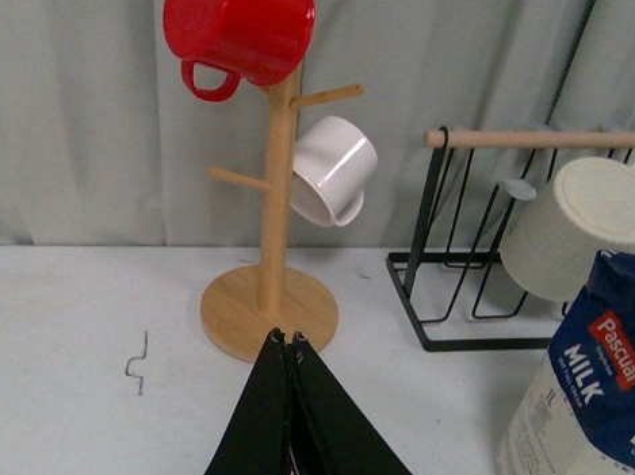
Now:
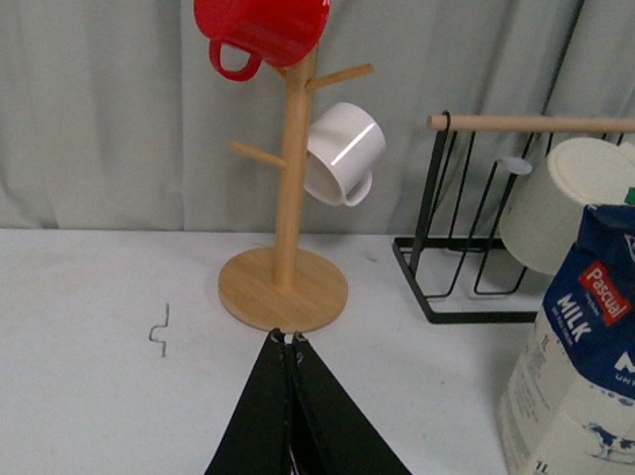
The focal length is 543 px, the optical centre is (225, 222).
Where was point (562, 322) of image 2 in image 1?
[570, 378]
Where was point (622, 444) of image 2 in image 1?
out of view
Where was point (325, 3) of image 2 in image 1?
[309, 15]
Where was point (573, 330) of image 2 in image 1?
[582, 390]
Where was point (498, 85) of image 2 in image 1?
[500, 95]
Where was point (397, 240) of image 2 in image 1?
[391, 255]
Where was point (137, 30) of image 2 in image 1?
[107, 39]
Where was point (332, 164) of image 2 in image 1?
[319, 185]
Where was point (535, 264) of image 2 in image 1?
[538, 291]
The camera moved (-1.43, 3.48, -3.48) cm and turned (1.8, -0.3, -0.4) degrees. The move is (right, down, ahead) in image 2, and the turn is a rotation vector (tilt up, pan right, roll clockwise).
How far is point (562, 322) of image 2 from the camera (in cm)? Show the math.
Match in image 1: (570, 378)
Lens distortion: small
With the camera's turn undone = (570, 378) rotated by (-1.8, 0.3, 0.4) degrees = (576, 400)
Shift in y = 400 − 322 = 78 px
Pixels from centre = 400 − 222 = 178 px
Depth = (focal length × move down − pixels from centre × move ahead) ÷ shift = (543 × 3.48 − 178 × (-3.48)) ÷ 78 = (1889.64 − (-619.44)) ÷ 78 = 2509.08 ÷ 78 = 32.2 cm
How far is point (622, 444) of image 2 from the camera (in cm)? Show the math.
Match in image 1: out of view, so can't triangulate
Depth ≈ 29.8 cm
